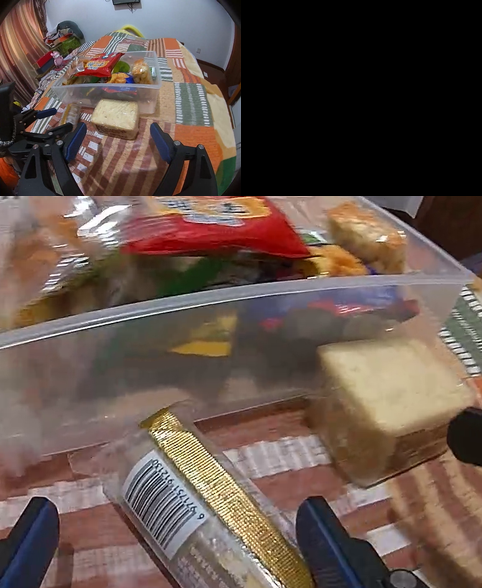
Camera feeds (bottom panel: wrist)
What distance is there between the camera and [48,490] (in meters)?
0.146

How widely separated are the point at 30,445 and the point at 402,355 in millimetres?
178

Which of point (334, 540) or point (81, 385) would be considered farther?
point (81, 385)

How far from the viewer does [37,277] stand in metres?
0.129

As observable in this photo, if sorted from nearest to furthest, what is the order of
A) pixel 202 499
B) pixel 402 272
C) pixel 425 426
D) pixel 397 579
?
1. pixel 397 579
2. pixel 202 499
3. pixel 425 426
4. pixel 402 272

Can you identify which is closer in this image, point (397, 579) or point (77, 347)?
point (397, 579)

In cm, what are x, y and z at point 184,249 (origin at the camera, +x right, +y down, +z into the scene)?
(-2.3, -6.1, 15.4)

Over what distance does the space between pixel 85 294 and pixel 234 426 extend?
0.094 m

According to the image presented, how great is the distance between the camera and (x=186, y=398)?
161 mm

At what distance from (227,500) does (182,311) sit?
0.204 feet

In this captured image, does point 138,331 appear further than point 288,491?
No

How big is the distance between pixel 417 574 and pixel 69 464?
16.1 centimetres

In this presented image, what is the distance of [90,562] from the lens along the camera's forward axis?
4.98 inches

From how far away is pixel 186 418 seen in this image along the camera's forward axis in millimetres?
136

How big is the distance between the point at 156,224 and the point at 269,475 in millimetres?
116

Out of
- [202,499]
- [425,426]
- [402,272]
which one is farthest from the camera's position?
[402,272]

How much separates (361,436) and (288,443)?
0.037 meters

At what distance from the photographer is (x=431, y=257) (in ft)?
0.680

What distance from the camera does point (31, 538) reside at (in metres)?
0.082

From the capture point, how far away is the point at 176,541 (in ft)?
0.365

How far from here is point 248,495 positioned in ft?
0.389

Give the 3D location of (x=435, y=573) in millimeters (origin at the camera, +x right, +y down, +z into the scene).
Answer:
(88, 77, 138)

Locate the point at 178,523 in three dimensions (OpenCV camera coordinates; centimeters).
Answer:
(-1.8, 4.1, 11.2)
